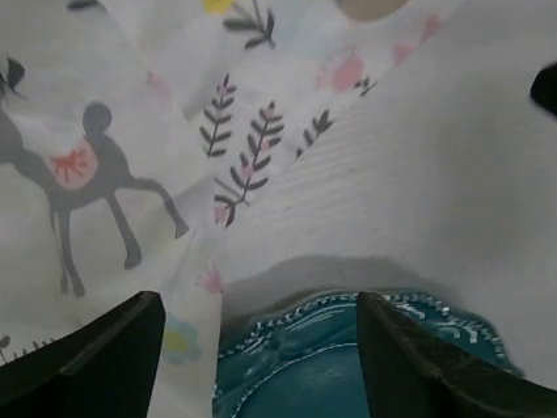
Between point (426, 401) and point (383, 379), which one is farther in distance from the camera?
point (383, 379)

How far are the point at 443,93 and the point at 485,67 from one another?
0.080ft

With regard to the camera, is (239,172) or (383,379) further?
(239,172)

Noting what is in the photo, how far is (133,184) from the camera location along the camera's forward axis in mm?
228

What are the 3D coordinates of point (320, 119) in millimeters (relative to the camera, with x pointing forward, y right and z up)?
(239, 19, 41)

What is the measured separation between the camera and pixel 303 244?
0.823 ft

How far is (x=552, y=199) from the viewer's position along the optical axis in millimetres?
271

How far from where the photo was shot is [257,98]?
0.763 feet

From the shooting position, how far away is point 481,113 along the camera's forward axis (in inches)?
9.99

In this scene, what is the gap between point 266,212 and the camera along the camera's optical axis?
244 millimetres

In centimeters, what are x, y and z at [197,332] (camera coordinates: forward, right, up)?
(23.1, -3.7, -5.6)

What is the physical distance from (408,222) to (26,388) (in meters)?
0.211

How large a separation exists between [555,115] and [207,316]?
0.531ft

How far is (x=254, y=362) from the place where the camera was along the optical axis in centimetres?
24.0

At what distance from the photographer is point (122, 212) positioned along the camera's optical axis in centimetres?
22.9

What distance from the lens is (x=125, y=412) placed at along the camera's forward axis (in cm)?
11.1

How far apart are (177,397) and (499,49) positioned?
216 millimetres

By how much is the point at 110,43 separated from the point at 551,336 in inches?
10.91

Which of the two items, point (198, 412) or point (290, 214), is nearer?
point (198, 412)

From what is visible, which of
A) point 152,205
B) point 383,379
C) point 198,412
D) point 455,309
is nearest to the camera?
point 383,379

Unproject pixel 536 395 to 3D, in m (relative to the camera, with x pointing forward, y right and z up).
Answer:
(0.072, 0.037, -0.027)

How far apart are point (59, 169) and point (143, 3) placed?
0.256 ft

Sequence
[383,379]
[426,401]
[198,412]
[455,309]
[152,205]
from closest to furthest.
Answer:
1. [426,401]
2. [383,379]
3. [198,412]
4. [152,205]
5. [455,309]
